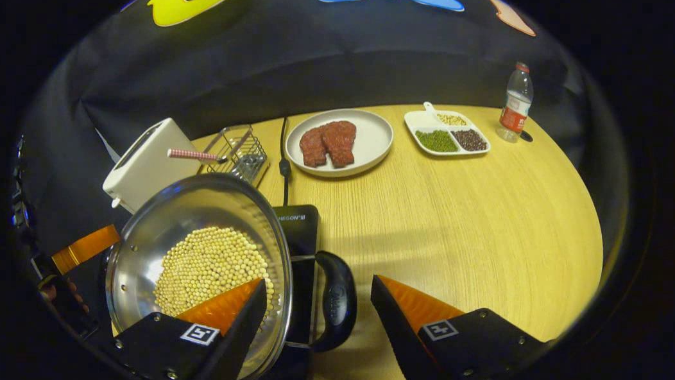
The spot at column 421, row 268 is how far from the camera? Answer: Around 8.8 in.
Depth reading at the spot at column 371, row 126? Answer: Around 16.4 in.
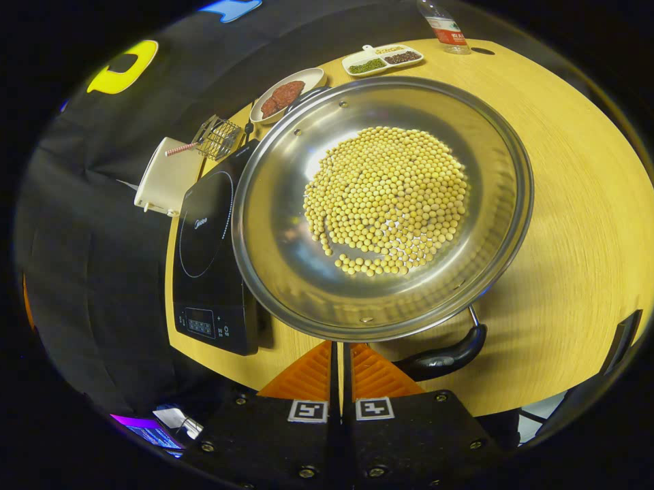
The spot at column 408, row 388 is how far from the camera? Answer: Around 2.9 in.
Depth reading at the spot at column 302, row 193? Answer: Around 9.6 in.
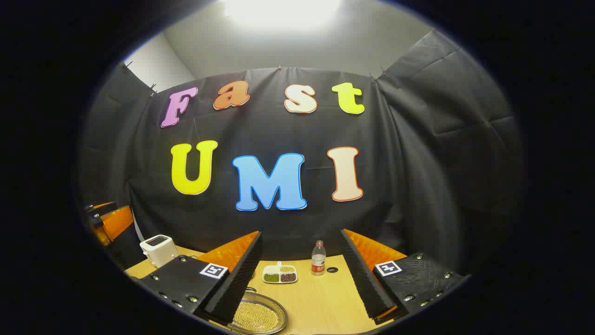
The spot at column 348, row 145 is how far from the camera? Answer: Around 28.4 in.
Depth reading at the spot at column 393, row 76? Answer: Around 25.9 in.
